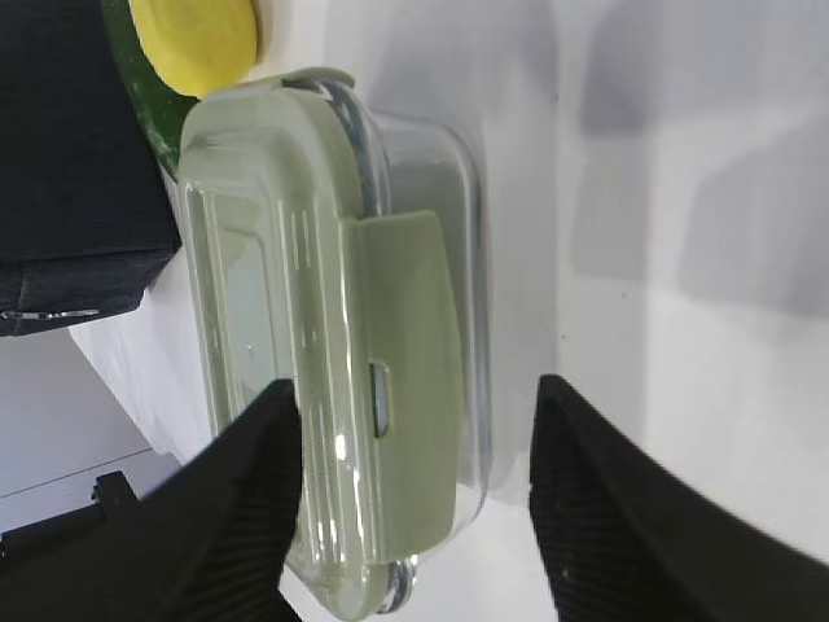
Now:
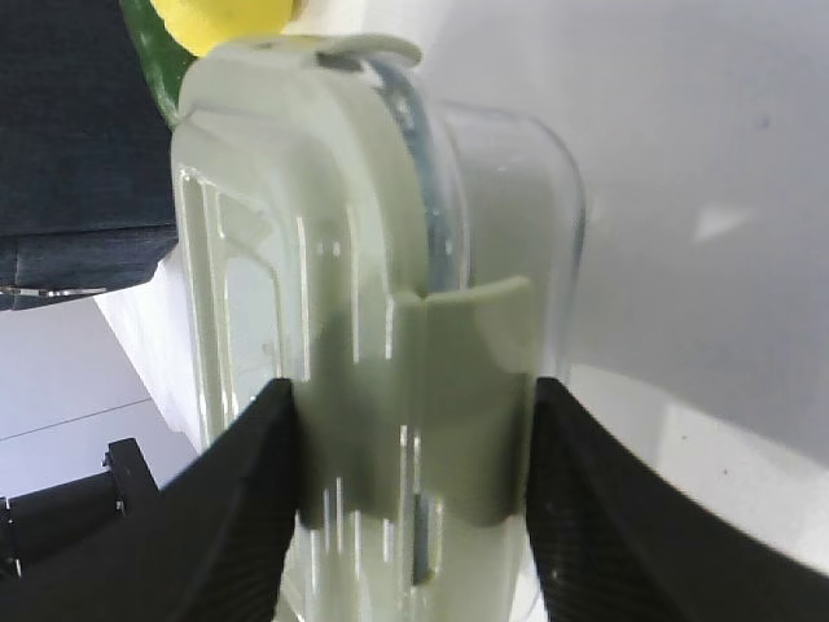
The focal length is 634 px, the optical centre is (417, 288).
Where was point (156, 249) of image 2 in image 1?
[144, 272]
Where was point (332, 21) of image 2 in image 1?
[288, 62]
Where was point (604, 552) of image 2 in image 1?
on the gripper
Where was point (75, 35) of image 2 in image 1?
[70, 89]
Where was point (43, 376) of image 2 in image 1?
[21, 435]
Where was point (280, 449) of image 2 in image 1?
on the gripper
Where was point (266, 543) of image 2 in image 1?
on the gripper
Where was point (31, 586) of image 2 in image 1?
on the gripper
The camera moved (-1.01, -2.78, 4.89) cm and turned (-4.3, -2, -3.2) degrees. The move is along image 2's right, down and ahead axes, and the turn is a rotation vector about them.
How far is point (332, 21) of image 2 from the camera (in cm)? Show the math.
Match in image 1: (288, 62)
Lens distortion: small
With the camera's turn undone = (288, 62) rotated by (4.3, 2, 3.2) degrees = (322, 2)
Parallax in y = 2 - 21 = -19 px
Pixels from centre = 2 - 288 = -286 px
Depth = (focal length * move down - pixels from centre * move ahead) / parallax = (634 * (-2.78) - (-286) * 4.89) / (-19) = (-1762.52 - (-1398.54)) / (-19) = -363.98 / (-19) = 19.2 cm
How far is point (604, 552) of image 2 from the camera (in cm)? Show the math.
Match in image 1: it moves with the camera, so can't triangulate
Depth by eye ~ 7.4 cm
